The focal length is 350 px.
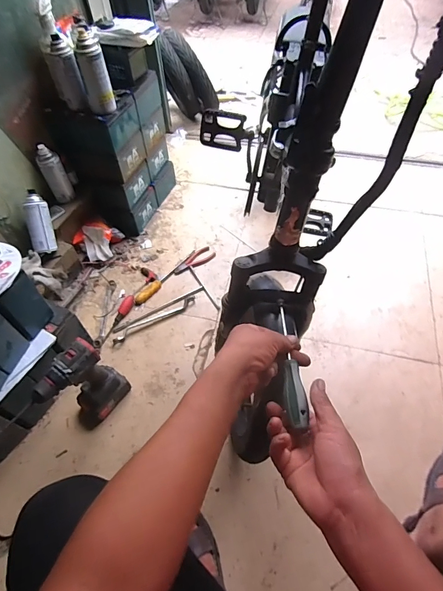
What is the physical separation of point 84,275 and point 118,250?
13.8cm

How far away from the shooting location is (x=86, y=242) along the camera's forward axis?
110.9 cm

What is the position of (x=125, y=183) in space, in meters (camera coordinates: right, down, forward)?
(-0.294, -0.342, 1.070)

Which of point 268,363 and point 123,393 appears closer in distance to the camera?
point 268,363

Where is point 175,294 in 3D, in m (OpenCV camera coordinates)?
(-0.138, -0.004, 1.054)

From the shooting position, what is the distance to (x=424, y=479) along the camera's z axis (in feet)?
2.480

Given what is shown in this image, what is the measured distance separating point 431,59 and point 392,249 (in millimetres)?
894

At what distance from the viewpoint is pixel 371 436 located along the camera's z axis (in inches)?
32.04

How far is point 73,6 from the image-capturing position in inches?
37.40

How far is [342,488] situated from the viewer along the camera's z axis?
341mm

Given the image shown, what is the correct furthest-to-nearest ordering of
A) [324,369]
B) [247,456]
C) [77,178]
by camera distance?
[77,178]
[324,369]
[247,456]

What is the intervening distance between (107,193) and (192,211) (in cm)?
29.4

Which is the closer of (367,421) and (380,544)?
(380,544)

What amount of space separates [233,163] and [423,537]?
1.270m

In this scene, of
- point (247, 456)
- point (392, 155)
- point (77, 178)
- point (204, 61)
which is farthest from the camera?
point (204, 61)

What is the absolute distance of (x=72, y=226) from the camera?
110.0 centimetres

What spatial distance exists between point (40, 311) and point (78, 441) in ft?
1.031

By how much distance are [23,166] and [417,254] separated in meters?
1.203

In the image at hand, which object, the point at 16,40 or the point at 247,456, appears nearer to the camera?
the point at 247,456

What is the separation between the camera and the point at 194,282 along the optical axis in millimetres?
1077

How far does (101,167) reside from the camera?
1.103m

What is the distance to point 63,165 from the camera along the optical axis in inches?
39.96

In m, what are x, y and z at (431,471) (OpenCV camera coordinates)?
(0.458, 0.384, 0.765)
